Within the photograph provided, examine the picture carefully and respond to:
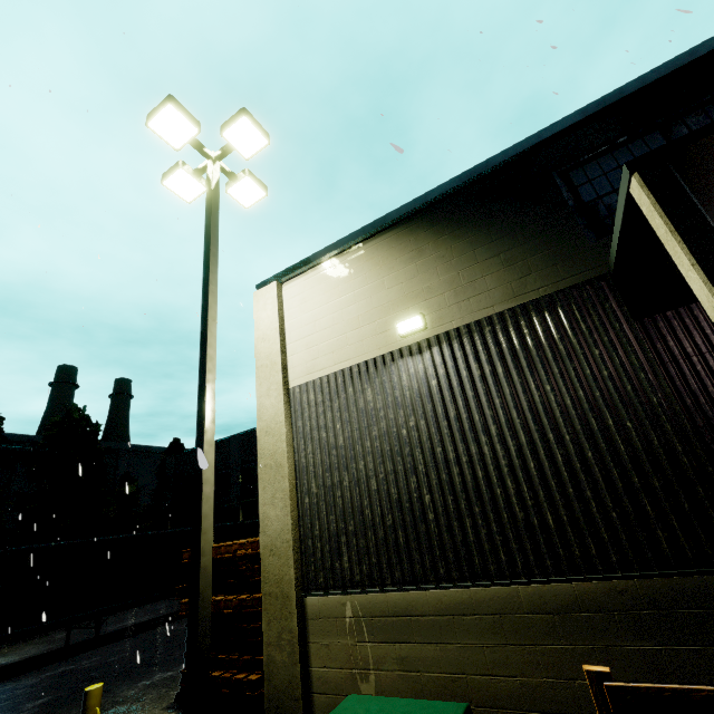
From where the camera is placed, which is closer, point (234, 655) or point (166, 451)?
point (234, 655)

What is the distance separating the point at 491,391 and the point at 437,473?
1413 millimetres

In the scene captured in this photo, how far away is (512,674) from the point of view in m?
4.08

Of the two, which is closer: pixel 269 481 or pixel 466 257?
pixel 466 257

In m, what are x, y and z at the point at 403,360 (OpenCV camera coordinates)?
(0.77, 0.07, 5.95)

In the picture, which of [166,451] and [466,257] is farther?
[166,451]

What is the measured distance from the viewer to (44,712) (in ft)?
25.8

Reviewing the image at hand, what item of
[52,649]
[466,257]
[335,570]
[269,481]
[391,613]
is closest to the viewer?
[391,613]

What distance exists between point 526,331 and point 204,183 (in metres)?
7.13

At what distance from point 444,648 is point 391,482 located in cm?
208

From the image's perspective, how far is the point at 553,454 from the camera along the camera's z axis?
450cm

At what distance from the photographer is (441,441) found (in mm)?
5254

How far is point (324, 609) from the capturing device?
5402mm

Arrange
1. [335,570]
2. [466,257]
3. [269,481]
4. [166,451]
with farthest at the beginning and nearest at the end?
[166,451], [269,481], [466,257], [335,570]

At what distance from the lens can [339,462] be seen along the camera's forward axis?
600 centimetres

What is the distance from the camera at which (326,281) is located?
7.39 m

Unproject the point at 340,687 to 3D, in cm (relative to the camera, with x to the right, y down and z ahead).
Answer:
(-22, 460, 496)

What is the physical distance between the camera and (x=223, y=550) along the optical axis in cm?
671

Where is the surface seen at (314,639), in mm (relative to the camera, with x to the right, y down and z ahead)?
(-643, 4233, 5344)

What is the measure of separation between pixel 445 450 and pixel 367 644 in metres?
2.88

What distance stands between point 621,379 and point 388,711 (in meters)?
4.44

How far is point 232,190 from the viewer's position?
25.9 feet

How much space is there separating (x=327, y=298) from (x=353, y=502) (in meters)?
3.87
